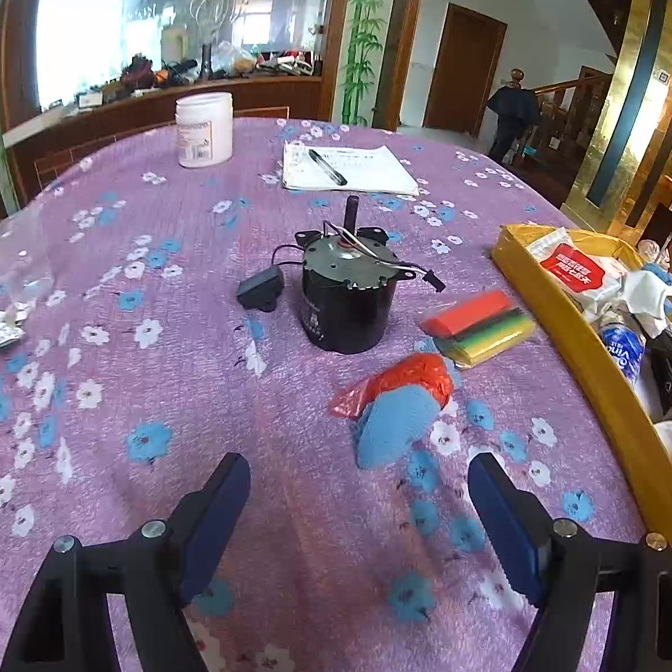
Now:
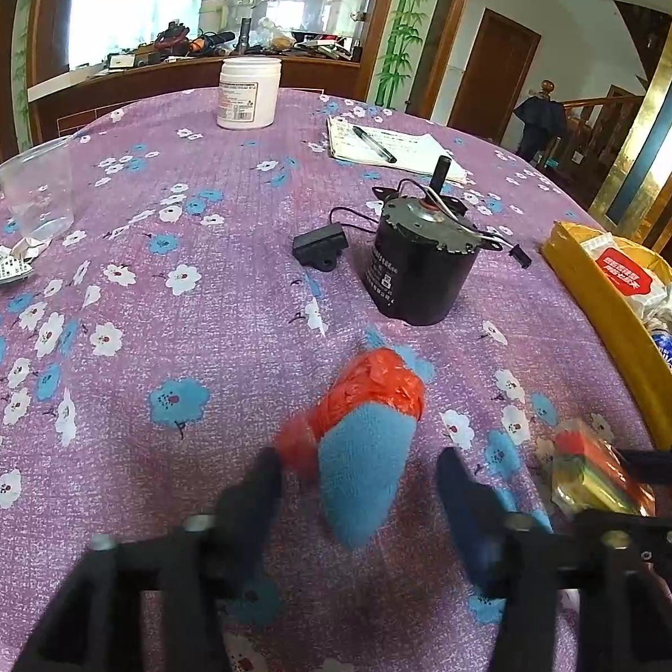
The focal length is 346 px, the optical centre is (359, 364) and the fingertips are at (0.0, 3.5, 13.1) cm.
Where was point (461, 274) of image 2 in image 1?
[386, 301]
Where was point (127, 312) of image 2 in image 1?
[104, 368]
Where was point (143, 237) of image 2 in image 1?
[112, 296]
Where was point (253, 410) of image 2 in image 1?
[206, 445]
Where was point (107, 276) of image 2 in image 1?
[85, 337]
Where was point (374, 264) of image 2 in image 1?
[304, 304]
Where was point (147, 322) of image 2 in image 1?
[120, 375]
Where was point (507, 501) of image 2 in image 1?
[428, 511]
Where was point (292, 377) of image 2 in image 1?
[237, 413]
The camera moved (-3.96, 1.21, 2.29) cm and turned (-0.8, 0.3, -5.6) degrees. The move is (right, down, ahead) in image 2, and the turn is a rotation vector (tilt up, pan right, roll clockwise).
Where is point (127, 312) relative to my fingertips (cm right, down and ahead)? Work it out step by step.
Match in image 1: (104, 368)
Lens distortion: too large to triangulate
Depth ≈ 15.4 cm
Right of the camera ≈ -12.5 cm
Down from the camera ≈ -2.8 cm
Offset = (right, down, depth) − fingertips = (-12.5, -2.8, 15.4) − (0.0, 3.5, 13.1) = (-12.5, -6.3, 2.3) cm
Would the fingertips close on that exact spot? no
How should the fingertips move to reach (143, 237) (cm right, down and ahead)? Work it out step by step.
Match in image 1: (112, 296)
Lens distortion: too large to triangulate
Depth ≈ 19.1 cm
Right of the camera ≈ -14.8 cm
Down from the camera ≈ -8.6 cm
Offset = (right, down, depth) − fingertips = (-14.8, -8.6, 19.1) − (0.0, 3.5, 13.1) = (-14.8, -12.1, 6.0) cm
Would the fingertips close on that exact spot? no
